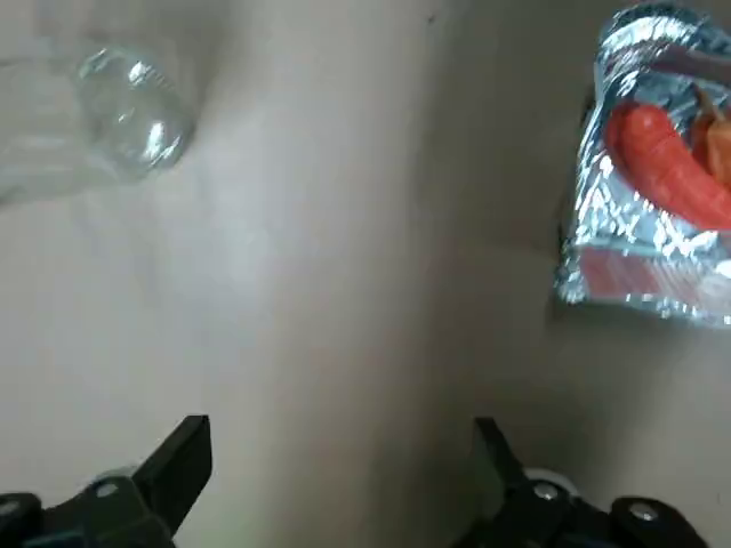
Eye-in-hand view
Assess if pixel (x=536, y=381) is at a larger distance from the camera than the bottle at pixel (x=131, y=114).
Yes
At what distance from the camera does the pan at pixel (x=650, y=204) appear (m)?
0.286 m
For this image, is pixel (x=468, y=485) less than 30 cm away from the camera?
No
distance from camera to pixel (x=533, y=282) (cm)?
31.4 cm
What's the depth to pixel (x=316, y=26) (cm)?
26.1 cm
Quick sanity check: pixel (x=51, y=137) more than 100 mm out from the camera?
Yes
